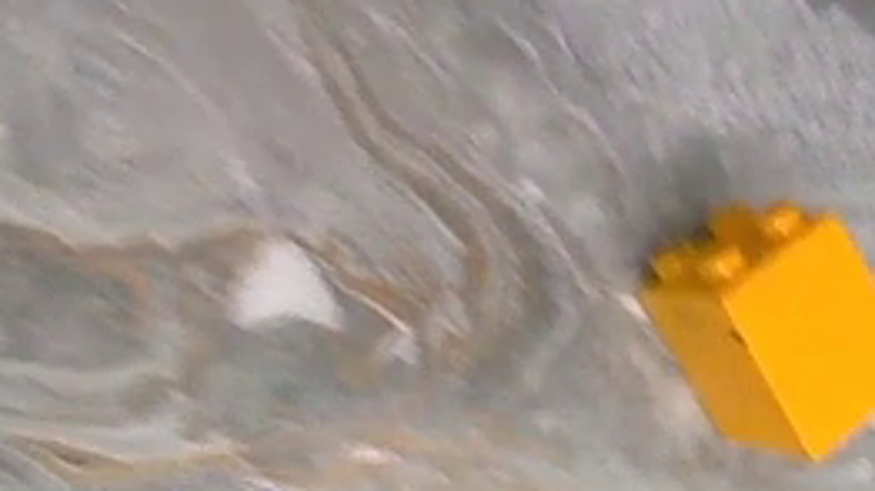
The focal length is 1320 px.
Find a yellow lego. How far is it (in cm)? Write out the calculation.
Pixel: (779, 322)
Edges: (715, 218), (847, 439)
Apparent size = √((847 - 715)² + (439 - 218)²) = 257 px
True size ≈ 5.0 cm
Depth = focal length · true size / apparent size = 1320 · 5.0 / 257 = 25.7 cm
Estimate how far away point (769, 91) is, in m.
0.294
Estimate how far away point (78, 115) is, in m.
0.255
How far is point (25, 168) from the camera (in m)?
0.252
